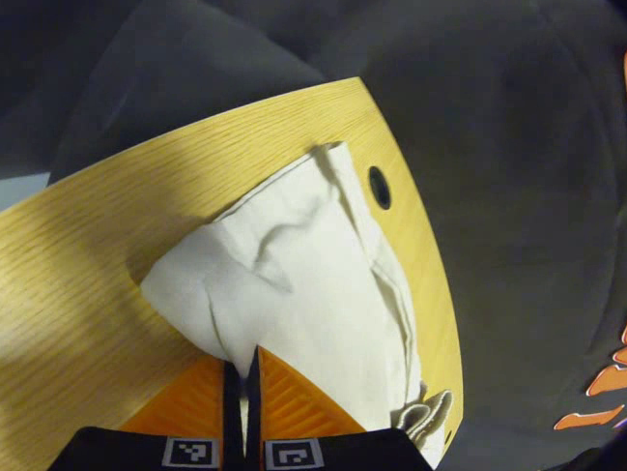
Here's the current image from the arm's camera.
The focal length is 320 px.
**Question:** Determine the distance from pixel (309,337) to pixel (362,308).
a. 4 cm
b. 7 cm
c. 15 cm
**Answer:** b.

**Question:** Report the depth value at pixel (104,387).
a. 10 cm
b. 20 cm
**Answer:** a.

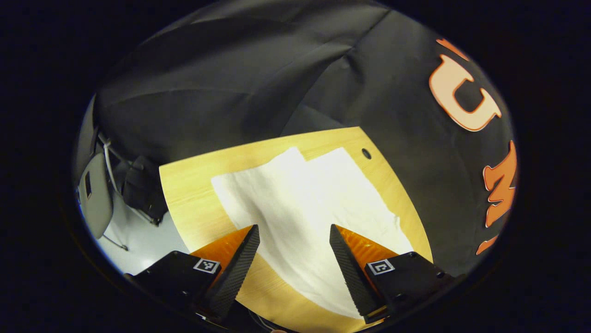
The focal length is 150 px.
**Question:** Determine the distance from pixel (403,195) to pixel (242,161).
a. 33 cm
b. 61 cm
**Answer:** b.

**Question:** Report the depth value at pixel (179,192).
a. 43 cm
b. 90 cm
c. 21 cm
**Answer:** c.

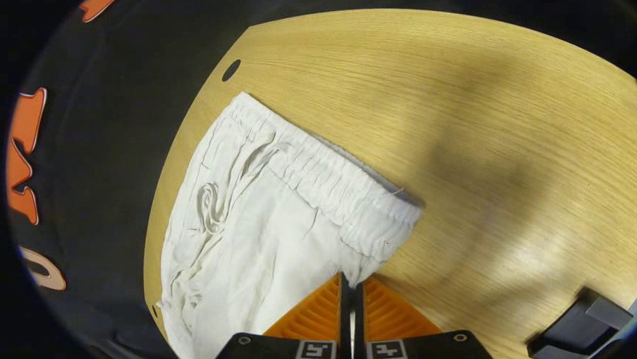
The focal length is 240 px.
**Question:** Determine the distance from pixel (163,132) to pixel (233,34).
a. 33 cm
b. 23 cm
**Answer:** a.

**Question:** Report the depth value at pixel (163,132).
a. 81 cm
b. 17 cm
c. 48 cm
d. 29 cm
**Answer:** c.

